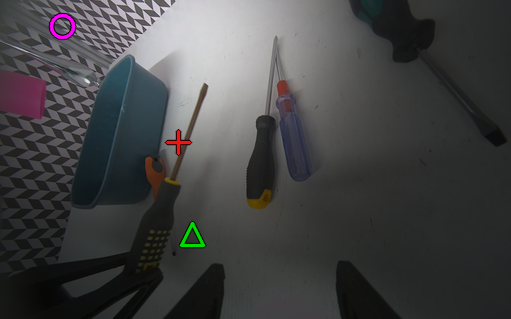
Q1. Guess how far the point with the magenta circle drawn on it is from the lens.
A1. 52.7cm.

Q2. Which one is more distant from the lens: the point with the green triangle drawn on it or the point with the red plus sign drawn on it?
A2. The point with the red plus sign drawn on it.

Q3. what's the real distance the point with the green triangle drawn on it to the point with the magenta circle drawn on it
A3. 75.1cm.

